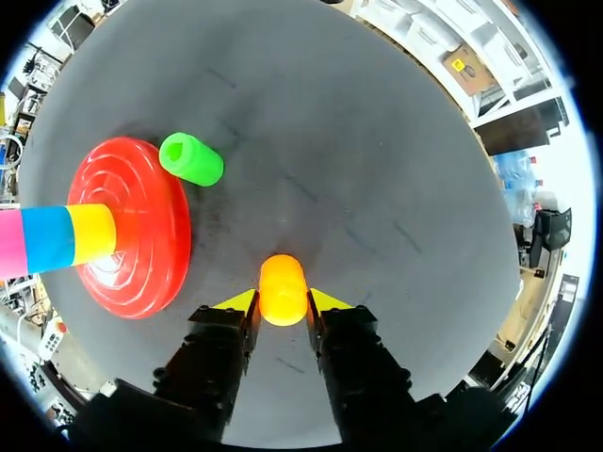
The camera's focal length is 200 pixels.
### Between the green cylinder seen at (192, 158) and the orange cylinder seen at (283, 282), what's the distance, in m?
0.083 m

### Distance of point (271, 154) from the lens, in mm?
142 mm

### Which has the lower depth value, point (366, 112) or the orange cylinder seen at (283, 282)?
The orange cylinder seen at (283, 282)

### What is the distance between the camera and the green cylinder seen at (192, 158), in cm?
9.6 cm

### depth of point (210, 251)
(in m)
0.145 m

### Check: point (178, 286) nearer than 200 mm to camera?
Yep

